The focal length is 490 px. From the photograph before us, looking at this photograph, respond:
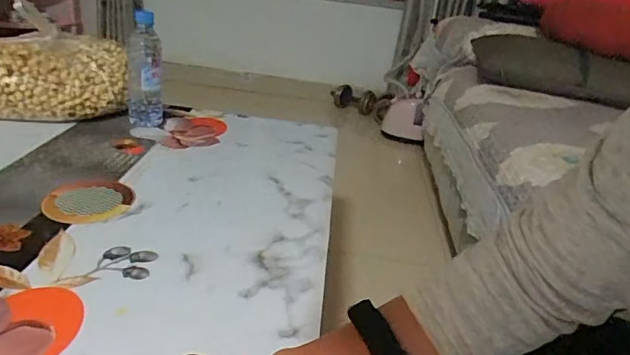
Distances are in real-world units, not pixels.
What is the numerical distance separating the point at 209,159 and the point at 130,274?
35.7 cm

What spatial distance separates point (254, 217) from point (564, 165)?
71.8 cm

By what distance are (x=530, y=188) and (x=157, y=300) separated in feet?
2.55

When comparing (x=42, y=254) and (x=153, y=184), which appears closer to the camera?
(x=42, y=254)

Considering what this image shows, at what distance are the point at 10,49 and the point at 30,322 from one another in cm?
65.3

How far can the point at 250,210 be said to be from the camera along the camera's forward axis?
2.386 feet

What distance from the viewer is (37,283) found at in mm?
520

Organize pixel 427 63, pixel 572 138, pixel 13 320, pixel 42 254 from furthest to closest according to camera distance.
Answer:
pixel 427 63
pixel 572 138
pixel 42 254
pixel 13 320

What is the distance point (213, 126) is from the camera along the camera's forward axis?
1.04 meters

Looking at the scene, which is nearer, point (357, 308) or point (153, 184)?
point (357, 308)

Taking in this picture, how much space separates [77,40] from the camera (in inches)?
39.24

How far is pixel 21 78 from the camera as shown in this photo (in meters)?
0.89

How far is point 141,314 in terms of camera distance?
49.5 centimetres

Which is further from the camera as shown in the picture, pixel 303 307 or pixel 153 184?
pixel 153 184

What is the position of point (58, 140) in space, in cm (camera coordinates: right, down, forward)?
(-46.3, -6.7, 89.1)

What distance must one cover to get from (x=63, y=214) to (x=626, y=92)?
5.837 feet

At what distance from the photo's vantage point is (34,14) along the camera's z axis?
0.86m

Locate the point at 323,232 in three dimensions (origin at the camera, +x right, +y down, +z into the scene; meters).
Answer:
(0.012, 0.078, 0.699)

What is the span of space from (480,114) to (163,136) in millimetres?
980

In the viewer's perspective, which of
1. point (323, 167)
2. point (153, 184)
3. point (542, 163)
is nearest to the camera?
point (153, 184)

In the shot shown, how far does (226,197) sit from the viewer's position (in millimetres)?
758

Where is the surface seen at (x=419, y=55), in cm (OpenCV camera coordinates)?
(53.6, -62.4, 254.6)

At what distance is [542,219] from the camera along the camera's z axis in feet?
1.16
